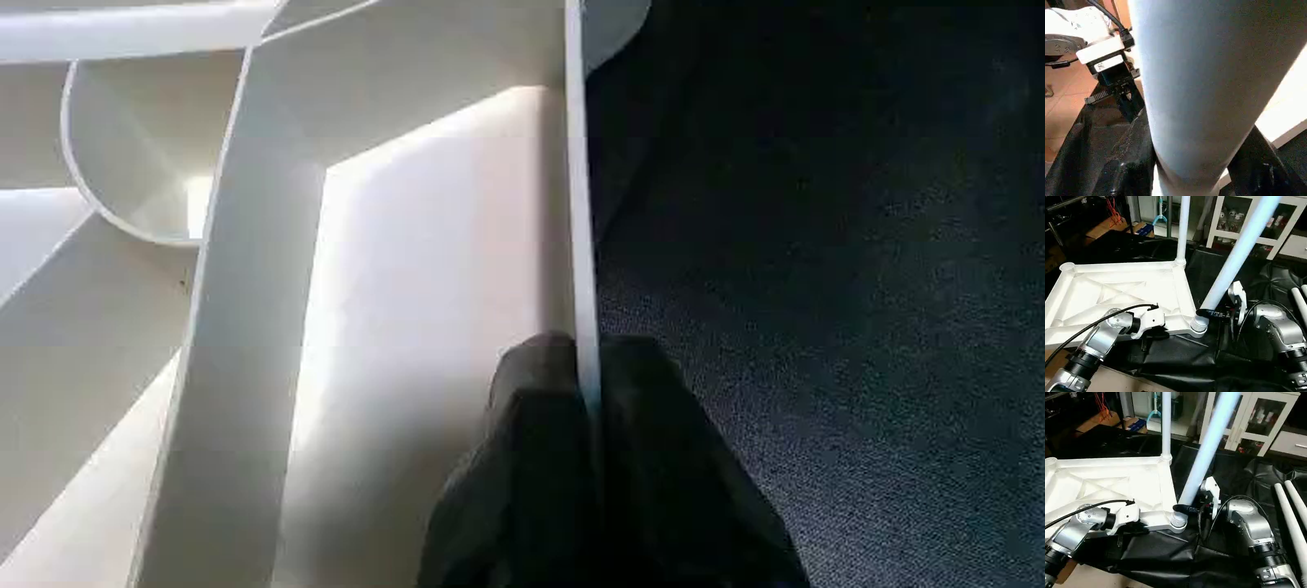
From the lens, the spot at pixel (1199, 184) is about 3 inches away.
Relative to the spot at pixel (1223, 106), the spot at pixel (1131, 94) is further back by 8 inches.
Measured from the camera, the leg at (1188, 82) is 2 inches away.
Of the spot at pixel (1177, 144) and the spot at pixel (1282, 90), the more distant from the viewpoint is the spot at pixel (1282, 90).
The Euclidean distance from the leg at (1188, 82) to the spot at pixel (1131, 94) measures 9 inches.
